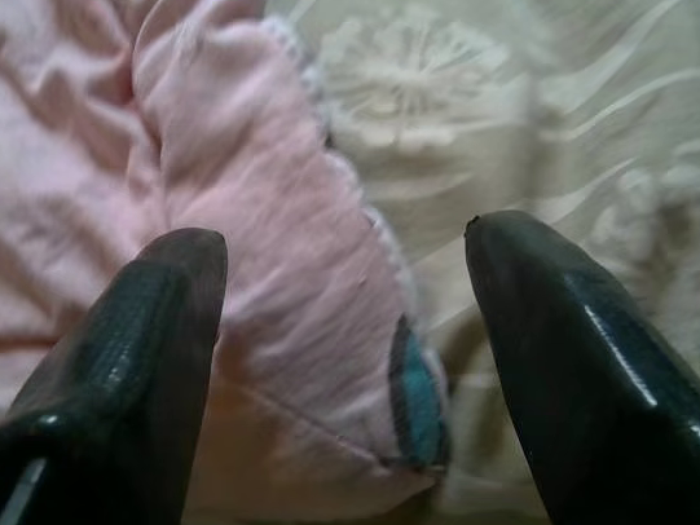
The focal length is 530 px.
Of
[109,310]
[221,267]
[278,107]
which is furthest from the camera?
[278,107]

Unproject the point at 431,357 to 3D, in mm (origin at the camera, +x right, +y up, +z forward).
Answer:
(19, -23, 127)

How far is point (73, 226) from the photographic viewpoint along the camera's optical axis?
123mm

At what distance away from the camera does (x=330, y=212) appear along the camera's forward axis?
122 mm

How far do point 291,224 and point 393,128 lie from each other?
45 mm

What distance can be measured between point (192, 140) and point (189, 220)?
21mm

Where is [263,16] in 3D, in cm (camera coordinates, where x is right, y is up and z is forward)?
(-2.4, 6.9, 14.3)

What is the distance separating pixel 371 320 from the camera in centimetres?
11.9

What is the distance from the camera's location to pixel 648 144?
0.141 metres

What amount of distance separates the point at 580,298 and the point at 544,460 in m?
0.023

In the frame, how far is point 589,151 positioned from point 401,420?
0.087 meters

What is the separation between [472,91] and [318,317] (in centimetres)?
8.2

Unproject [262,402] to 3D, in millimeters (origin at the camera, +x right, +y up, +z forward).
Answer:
(-19, -31, 113)

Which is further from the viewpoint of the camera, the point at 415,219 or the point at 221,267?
the point at 415,219

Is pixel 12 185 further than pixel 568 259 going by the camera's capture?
Yes

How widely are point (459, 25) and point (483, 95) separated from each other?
0.027m

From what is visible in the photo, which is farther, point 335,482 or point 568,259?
point 335,482

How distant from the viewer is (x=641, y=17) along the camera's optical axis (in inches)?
6.09

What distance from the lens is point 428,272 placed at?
13.3cm

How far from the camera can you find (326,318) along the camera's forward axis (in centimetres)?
11.6

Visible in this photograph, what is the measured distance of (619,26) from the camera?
0.154 metres

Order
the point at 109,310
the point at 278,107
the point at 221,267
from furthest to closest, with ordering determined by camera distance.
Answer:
the point at 278,107, the point at 221,267, the point at 109,310

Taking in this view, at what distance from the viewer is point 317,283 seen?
0.117m
